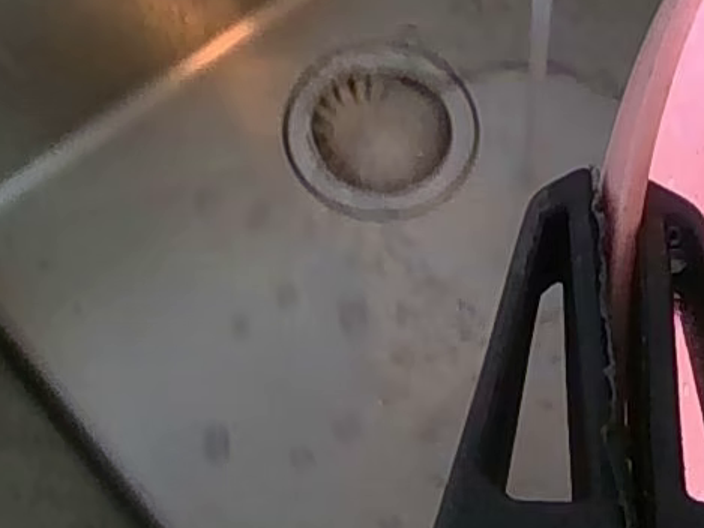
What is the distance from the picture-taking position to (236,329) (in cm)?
56.9

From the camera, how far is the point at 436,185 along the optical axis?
601 millimetres

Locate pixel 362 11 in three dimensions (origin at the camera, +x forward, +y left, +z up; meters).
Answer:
(0.648, -0.008, 0.166)

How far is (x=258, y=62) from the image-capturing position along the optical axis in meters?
0.633

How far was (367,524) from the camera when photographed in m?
0.519

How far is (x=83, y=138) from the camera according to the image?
0.604 metres

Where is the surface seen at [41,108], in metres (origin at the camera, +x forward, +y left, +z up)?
(0.566, 0.166, 0.085)

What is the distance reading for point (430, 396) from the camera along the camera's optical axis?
0.546 metres

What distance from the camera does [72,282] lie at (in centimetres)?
58.2

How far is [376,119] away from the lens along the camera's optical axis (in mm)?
621

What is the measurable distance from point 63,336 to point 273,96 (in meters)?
0.189

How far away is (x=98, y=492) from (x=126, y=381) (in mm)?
76

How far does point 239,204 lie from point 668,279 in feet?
1.642

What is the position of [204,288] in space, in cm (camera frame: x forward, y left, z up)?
(57.9, 8.1, -1.4)

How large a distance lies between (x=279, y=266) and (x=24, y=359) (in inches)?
5.67

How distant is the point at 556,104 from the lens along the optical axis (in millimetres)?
618

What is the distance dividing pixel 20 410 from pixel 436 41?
0.336m

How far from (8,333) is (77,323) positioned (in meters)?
0.036
